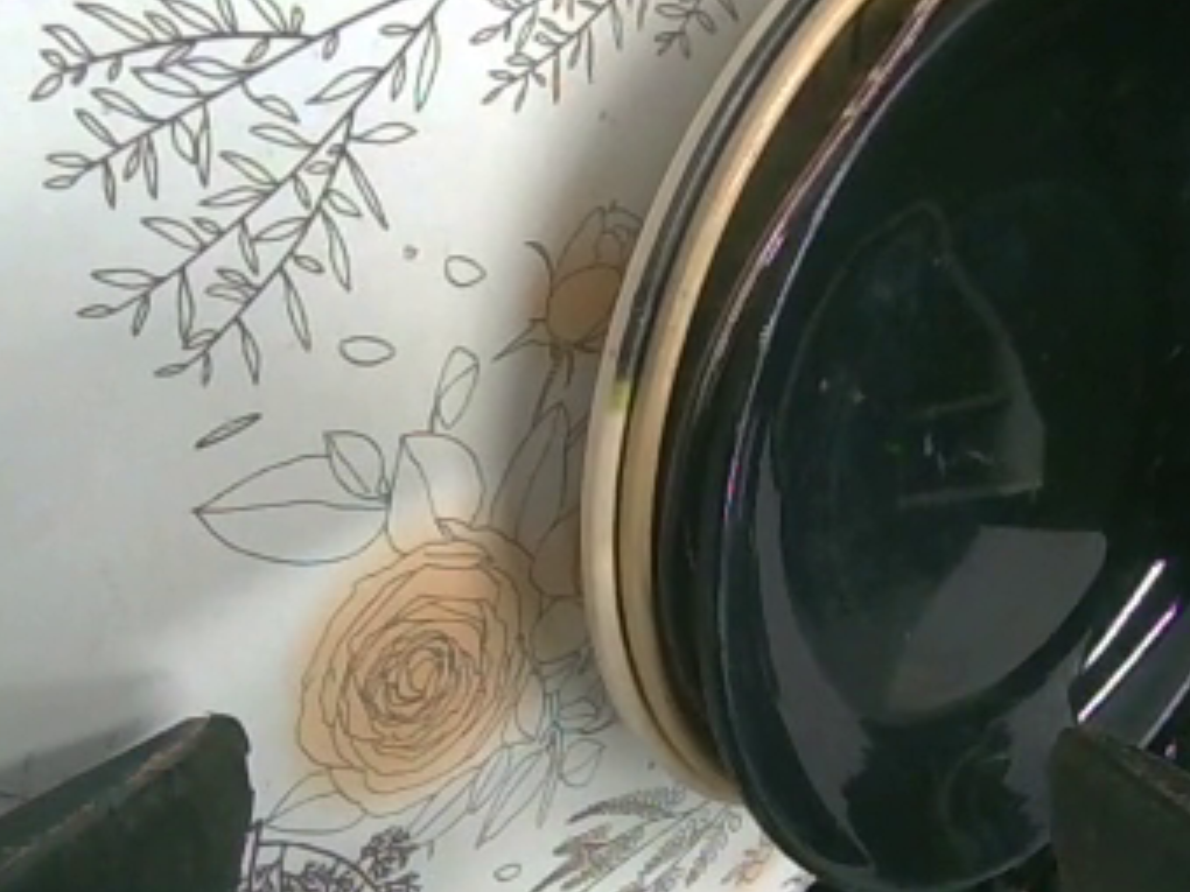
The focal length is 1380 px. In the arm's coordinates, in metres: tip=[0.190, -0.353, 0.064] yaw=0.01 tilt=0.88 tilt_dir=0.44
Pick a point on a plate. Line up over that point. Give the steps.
Plate: pixel (1006, 404)
Going straight down, the gripper lands at: (388, 606)
Offset right in the picture: about 0.106 m
Offset up in the picture: about 0.002 m
Picture right, in the arm's axes = (cos(yaw), sin(yaw)) = (cos(0.01), sin(0.01)) = (1.000, 0.010)
Picture up, in the arm's axes = (-sin(yaw), cos(yaw)) = (-0.010, 1.000)
Move = offset right * picture right + offset up * picture up = 0.106 * (1.000, 0.010) + 0.002 * (-0.010, 1.000) = (0.106, 0.003) m
Target = tip + move = (0.190, -0.353) + (0.106, 0.003) = (0.296, -0.350) m
Distance to move = sqrt(0.106^2 + 0.003^2) = 0.106 m
Lined up before the move (within 0.02 m)? 0.106 >= 0.02, so no
